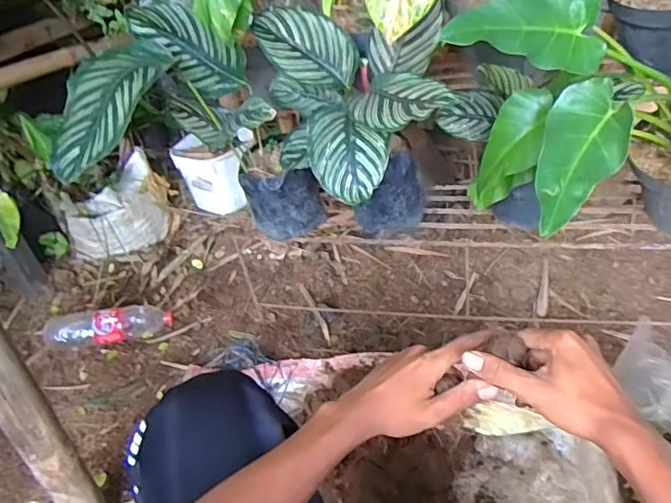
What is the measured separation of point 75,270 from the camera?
1795 mm

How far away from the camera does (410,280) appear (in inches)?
55.76

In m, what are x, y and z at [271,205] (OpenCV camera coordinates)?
(-0.130, -0.094, 1.090)

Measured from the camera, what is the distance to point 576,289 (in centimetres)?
129.5

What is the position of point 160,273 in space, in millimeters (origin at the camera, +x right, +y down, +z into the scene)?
(-546, 68, 1662)

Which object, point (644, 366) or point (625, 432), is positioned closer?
point (625, 432)

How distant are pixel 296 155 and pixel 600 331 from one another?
0.752 m

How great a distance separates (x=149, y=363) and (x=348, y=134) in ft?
2.675

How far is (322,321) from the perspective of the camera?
4.346 ft

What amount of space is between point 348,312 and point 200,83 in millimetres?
650

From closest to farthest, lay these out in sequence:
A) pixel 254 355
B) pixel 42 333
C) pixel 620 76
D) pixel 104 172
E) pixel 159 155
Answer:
pixel 620 76 < pixel 254 355 < pixel 42 333 < pixel 104 172 < pixel 159 155

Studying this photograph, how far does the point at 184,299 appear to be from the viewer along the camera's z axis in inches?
60.57

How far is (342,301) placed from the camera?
4.586ft

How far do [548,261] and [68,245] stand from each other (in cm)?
150.6

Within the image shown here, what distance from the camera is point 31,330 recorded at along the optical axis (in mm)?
1581

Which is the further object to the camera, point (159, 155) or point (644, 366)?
point (159, 155)

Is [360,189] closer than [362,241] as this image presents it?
Yes

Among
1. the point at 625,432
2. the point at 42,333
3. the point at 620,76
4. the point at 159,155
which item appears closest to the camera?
the point at 625,432

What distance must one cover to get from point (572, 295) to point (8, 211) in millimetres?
1349

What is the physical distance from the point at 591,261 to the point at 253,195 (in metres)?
0.864

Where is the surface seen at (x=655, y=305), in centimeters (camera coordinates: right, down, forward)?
(72.8, 12.2, 121.3)

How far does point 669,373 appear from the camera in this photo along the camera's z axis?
0.816 m

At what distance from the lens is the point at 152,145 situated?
2.176 metres
